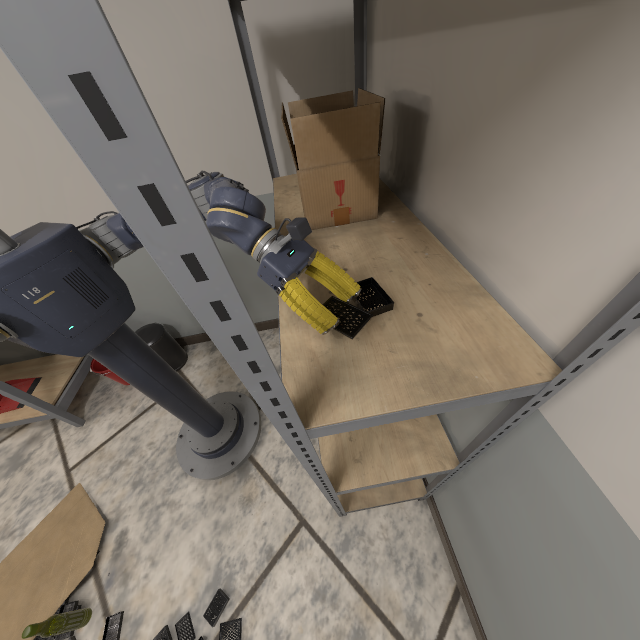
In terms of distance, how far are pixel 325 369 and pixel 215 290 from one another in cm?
30.5

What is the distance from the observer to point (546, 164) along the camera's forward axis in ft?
1.217

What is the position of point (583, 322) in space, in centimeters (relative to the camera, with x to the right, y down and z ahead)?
(38.3, 0.4, 36.2)

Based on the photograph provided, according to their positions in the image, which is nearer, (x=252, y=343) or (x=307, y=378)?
(x=252, y=343)

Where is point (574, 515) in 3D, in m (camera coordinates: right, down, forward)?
(0.450, 0.346, 0.440)

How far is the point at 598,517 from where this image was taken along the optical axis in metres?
0.397

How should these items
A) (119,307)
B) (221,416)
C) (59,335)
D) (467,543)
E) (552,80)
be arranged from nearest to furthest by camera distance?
1. (552,80)
2. (59,335)
3. (119,307)
4. (467,543)
5. (221,416)

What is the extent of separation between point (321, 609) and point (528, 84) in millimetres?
1765

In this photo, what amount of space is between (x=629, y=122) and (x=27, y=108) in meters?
1.887

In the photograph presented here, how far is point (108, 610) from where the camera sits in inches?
45.16

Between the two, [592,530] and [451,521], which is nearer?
[592,530]

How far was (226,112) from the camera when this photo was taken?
1153mm

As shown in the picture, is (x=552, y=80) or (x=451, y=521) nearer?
(x=552, y=80)

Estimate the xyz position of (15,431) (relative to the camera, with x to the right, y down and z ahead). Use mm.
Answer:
(-2258, 827, 1846)

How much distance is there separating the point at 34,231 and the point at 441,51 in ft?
3.732

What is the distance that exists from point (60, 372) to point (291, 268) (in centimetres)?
243.0

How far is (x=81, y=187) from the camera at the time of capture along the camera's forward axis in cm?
128.0

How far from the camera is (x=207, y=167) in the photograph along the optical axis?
1296mm

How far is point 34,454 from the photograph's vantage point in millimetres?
1705

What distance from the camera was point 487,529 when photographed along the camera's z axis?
2.457 ft

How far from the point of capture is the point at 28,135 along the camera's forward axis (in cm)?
111.3

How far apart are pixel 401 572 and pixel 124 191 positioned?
1612 millimetres

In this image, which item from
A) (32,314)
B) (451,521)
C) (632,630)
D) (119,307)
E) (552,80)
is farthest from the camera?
(451,521)
